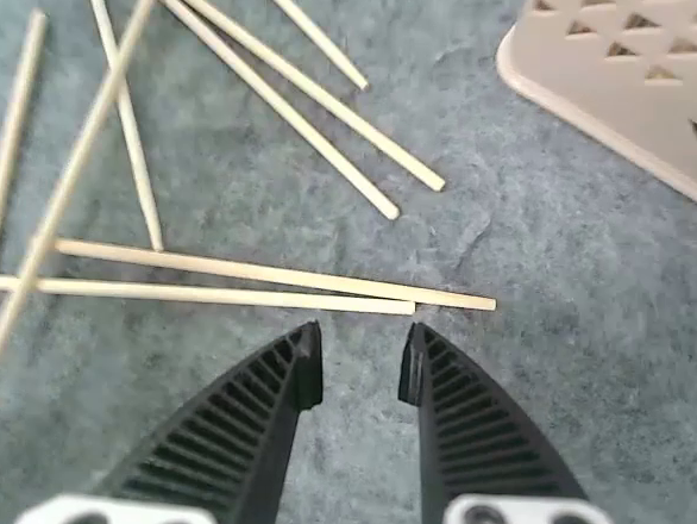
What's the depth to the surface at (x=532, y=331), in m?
0.215 meters
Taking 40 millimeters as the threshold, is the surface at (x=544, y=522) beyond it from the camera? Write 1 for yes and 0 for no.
1
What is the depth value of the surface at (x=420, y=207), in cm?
22.9 centimeters
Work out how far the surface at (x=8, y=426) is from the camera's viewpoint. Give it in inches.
8.7 inches
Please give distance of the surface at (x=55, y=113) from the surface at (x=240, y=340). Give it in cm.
14.1 centimeters
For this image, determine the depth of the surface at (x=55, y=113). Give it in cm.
25.5 centimeters
